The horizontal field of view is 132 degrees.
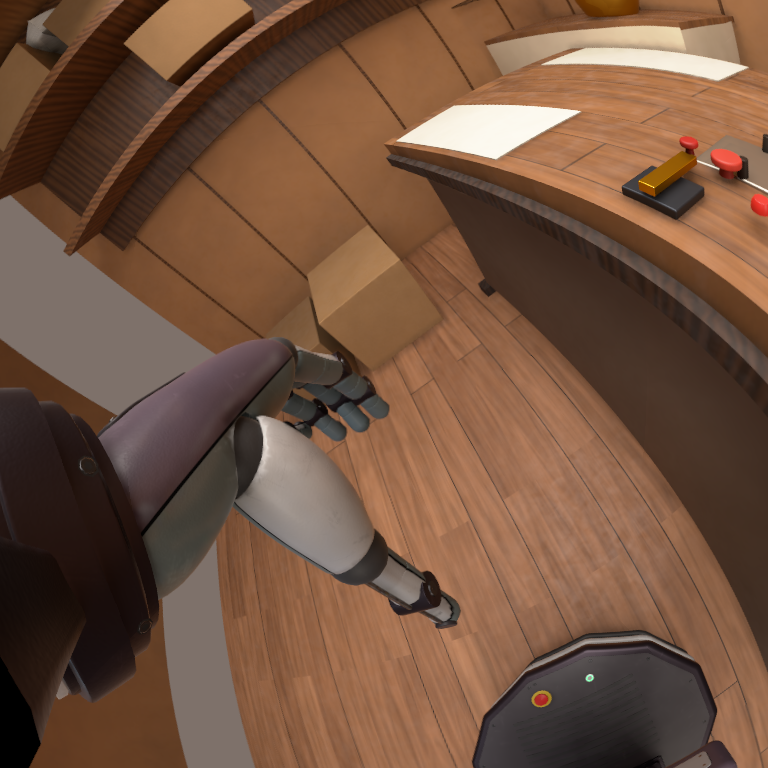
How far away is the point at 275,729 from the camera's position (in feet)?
2.96

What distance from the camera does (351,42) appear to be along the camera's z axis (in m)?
1.08

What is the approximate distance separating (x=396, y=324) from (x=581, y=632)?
1.44 metres

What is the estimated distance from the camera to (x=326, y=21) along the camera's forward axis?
94.0 centimetres

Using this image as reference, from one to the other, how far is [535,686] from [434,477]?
82.9 cm

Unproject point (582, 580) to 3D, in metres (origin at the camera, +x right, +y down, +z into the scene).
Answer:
(0.587, 0.581, 0.748)

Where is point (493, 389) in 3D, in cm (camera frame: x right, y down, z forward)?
(43.1, 2.2, 126.8)

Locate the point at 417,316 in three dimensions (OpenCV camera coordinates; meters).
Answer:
(0.159, -0.320, 1.558)

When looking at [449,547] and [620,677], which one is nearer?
[620,677]

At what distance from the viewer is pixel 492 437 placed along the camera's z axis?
1.17 metres

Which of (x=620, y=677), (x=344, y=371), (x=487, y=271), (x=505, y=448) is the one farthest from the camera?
(x=487, y=271)

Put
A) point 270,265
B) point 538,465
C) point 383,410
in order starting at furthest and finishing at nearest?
point 270,265, point 538,465, point 383,410

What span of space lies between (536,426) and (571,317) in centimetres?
43.9

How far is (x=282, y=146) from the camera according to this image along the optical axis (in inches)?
55.69

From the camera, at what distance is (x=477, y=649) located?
0.80 metres

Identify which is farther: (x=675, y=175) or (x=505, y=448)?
(x=505, y=448)

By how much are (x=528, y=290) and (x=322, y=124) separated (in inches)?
55.01

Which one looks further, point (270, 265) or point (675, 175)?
point (270, 265)

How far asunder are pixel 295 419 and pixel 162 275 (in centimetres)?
123.1

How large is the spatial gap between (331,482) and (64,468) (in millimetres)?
66

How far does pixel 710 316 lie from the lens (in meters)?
0.23

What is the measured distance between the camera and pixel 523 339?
129.4 cm

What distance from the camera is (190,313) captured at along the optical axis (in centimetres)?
189.3
